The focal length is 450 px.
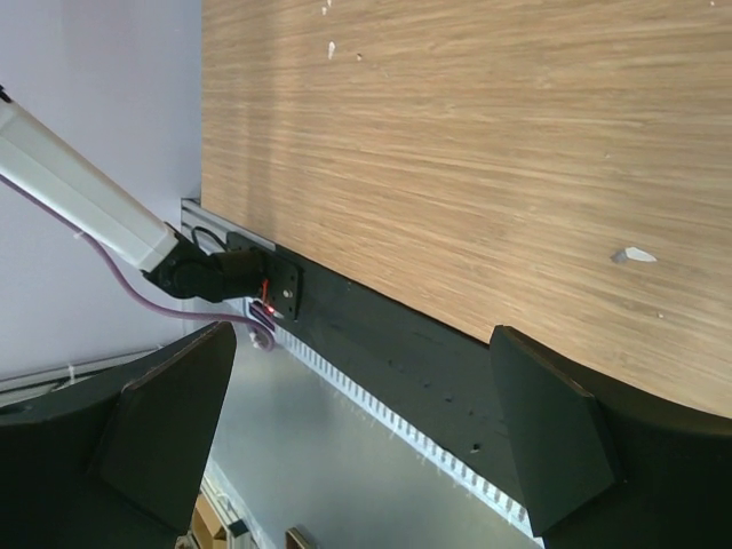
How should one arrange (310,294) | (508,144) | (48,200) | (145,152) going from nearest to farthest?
1. (508,144)
2. (48,200)
3. (310,294)
4. (145,152)

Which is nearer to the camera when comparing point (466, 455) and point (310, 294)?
point (466, 455)

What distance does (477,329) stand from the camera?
351 millimetres

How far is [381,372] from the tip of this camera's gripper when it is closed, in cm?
30.1

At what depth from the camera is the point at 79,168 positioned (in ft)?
1.34

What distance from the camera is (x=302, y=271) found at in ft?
1.73

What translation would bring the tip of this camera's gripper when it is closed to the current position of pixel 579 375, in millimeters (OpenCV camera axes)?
(48, 4, -54)

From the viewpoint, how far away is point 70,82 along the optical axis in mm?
658

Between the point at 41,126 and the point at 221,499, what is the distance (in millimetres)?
708

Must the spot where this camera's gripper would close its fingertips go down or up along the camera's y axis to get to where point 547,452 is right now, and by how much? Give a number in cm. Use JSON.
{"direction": "down", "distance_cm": 2.3}

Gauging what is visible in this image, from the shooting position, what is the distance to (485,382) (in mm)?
348

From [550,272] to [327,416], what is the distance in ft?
1.08

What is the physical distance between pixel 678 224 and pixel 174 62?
0.77 m

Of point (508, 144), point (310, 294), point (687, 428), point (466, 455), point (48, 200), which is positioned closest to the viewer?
point (687, 428)

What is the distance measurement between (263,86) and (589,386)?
0.55 m

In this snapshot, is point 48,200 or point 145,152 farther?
point 145,152

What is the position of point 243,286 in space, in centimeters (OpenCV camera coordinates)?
(-15.5, 1.5, 55.7)

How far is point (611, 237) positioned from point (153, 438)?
26.4 centimetres

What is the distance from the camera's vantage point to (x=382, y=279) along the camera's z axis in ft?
1.40

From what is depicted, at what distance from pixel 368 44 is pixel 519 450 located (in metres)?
0.38

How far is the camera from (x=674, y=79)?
9.19 inches

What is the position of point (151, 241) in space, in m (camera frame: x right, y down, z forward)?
(-0.227, -0.034, 0.467)

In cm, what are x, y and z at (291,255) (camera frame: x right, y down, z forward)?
(-9.3, -2.3, 54.7)

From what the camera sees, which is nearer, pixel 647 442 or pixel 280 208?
pixel 647 442

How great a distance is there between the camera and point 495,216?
326 millimetres

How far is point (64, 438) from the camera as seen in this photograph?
0.07 m

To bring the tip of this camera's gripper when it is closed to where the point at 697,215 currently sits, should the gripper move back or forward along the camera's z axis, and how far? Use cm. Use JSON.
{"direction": "forward", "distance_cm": 8.4}
